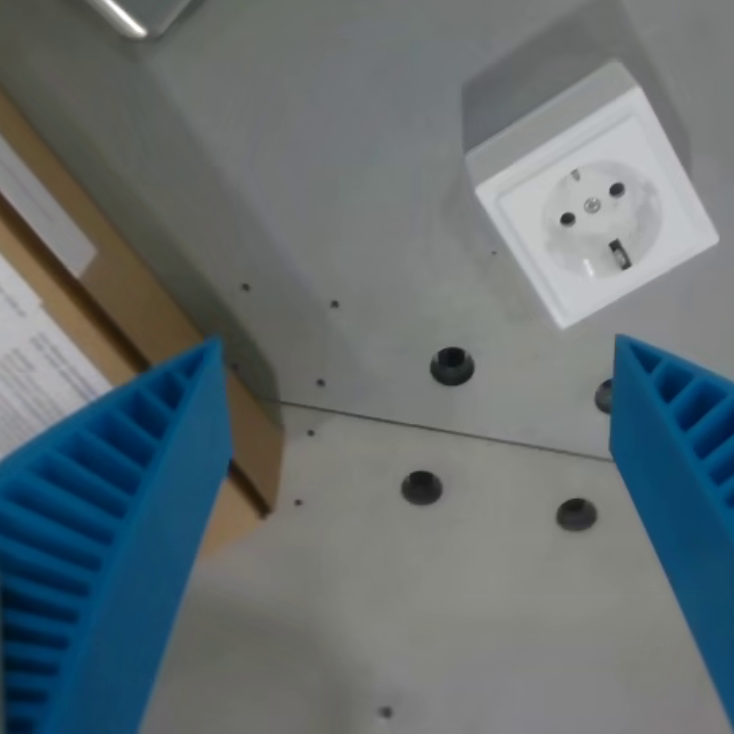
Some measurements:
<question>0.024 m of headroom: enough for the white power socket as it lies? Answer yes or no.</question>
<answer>No</answer>
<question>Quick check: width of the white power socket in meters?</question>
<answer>My estimate is 0.061 m.</answer>
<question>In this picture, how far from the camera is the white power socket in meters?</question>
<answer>0.337 m from the camera.</answer>
